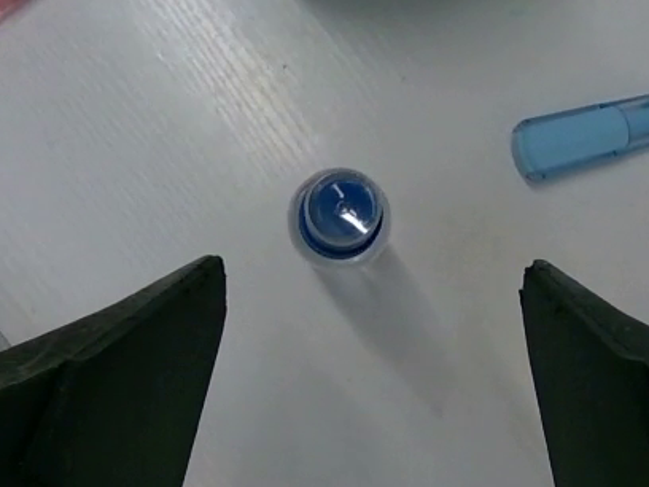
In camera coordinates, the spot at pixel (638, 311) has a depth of 265mm.
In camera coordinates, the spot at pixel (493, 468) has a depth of 266mm.
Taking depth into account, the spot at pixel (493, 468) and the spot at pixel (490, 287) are 76mm apart.
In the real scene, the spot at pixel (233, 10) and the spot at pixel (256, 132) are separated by 55mm, point to point.
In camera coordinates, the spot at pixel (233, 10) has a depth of 268mm.
